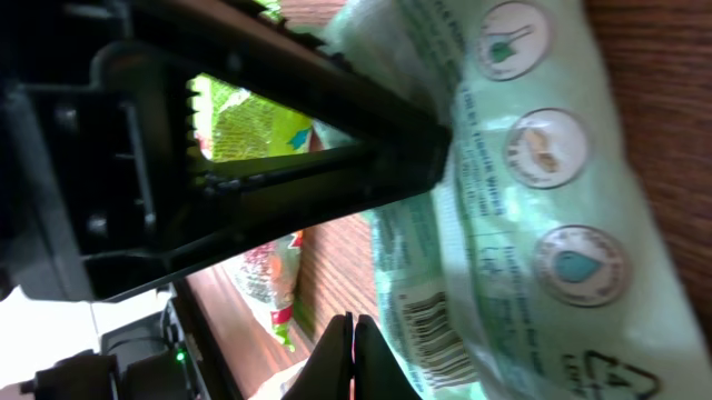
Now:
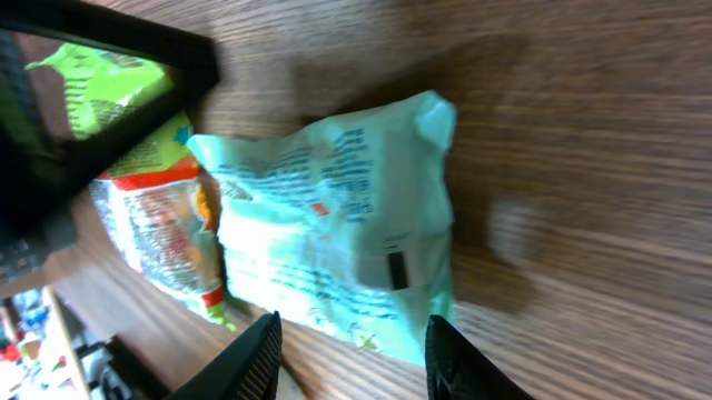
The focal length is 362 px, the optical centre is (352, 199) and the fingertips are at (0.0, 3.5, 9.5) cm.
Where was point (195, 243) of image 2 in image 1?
[278, 257]
